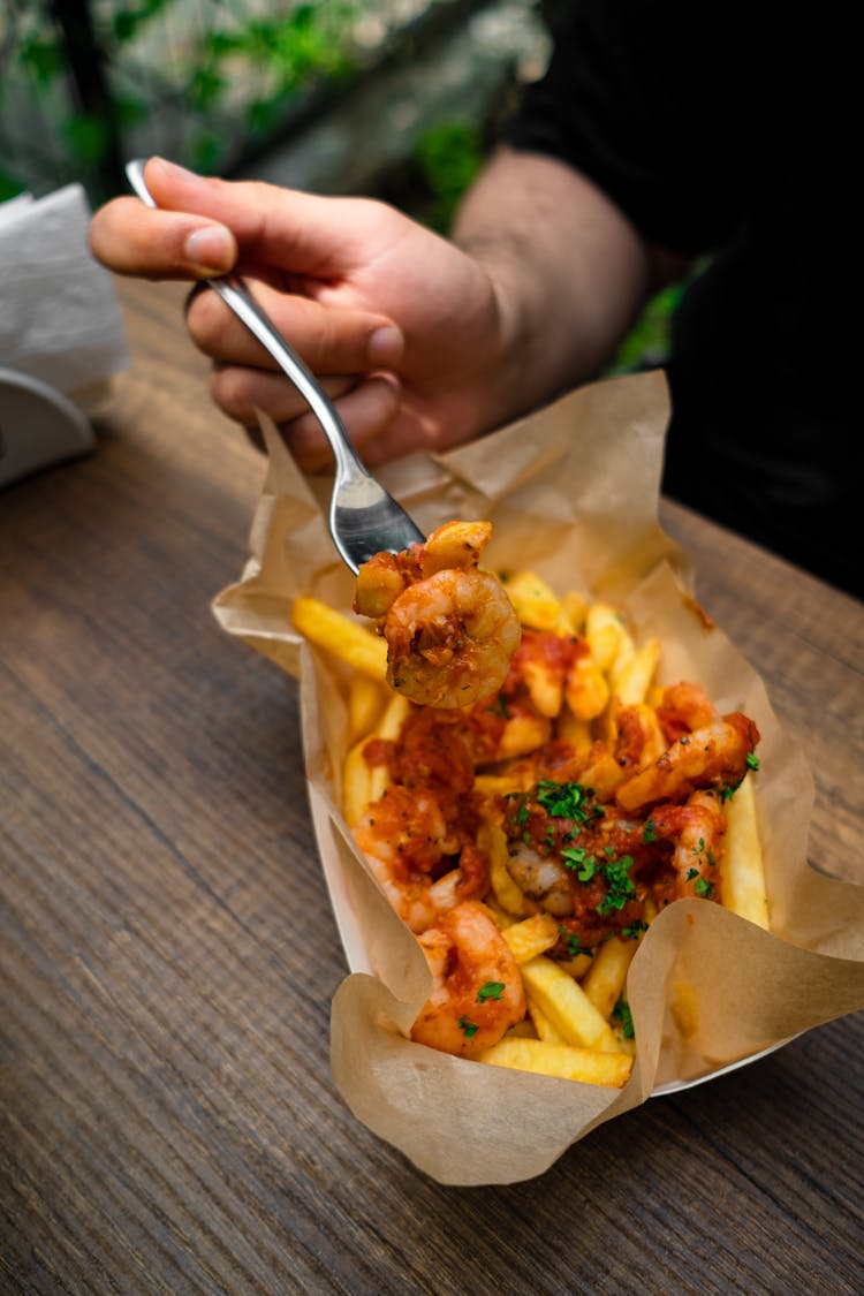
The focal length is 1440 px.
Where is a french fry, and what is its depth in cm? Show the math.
Pixel: (561, 1061)
Edge pixels: (482, 1053), (630, 1071)
Size in pixels = √((630 - 482)² + (1071 - 1053)²) = 149 px
True size ≈ 4.3 cm
Distance from the camera = focal length · true size / size in pixels = 1440 · 4.3 / 149 = 41.6 cm
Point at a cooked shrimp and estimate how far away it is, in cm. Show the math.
Pixel: (440, 618)
Edge pixels: (422, 545), (465, 705)
Size in pixels = √((465 - 422)² + (705 - 545)²) = 166 px
True size ≈ 4.8 cm
Distance from the camera = focal length · true size / size in pixels = 1440 · 4.8 / 166 = 41.6 cm
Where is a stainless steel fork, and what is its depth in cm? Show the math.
Pixel: (351, 480)
Edge pixels: (137, 158), (394, 551)
Size in pixels = √((394 - 137)² + (551 - 158)²) = 470 px
True size ≈ 15.9 cm
Distance from the camera = focal length · true size / size in pixels = 1440 · 15.9 / 470 = 48.7 cm
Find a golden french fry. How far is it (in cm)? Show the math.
Pixel: (743, 858)
Edge pixels: (747, 775), (751, 922)
Size in pixels = √((751 - 747)² + (922 - 775)²) = 147 px
True size ≈ 4.6 cm
Distance from the camera = focal length · true size / size in pixels = 1440 · 4.6 / 147 = 45.1 cm
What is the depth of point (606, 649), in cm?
50.5
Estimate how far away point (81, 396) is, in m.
0.62
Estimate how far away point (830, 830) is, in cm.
51.1
